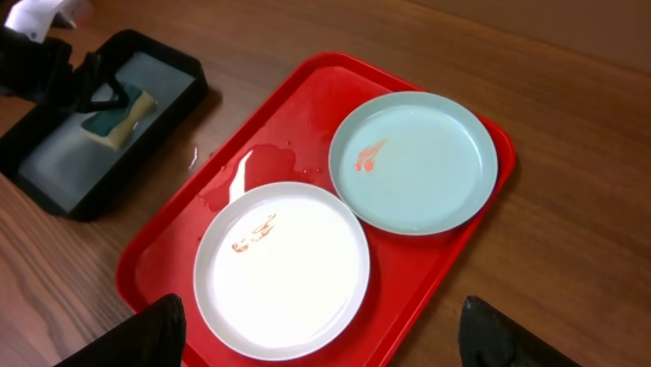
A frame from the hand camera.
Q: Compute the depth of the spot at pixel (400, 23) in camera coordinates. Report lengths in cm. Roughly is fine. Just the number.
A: 56
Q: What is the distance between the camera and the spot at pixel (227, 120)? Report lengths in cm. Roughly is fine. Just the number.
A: 52
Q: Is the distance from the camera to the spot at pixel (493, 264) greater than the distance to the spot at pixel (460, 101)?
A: no
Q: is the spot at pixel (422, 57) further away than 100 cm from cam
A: no
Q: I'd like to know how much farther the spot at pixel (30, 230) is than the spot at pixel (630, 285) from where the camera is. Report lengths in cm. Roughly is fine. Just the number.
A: 12
